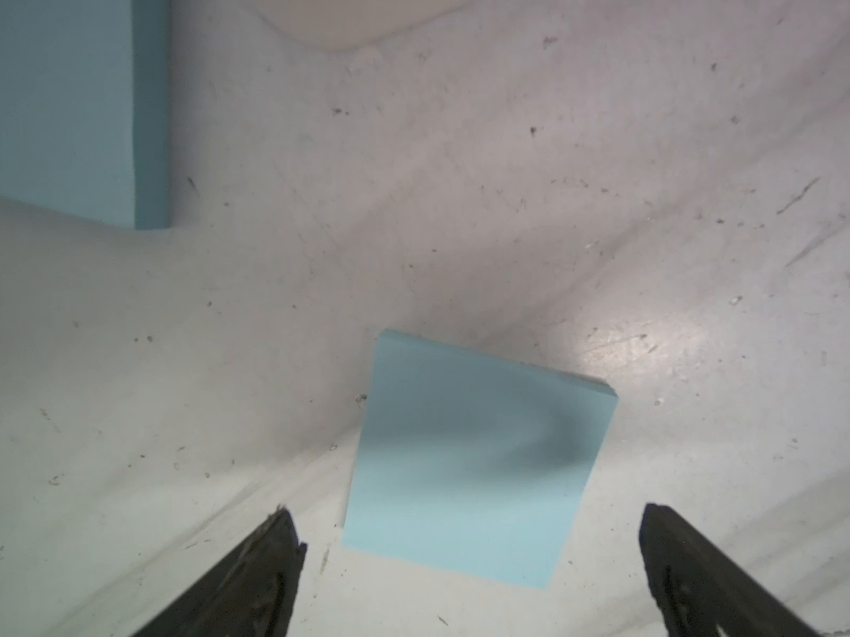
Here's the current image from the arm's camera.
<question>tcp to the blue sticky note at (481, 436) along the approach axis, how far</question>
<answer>0.026m</answer>
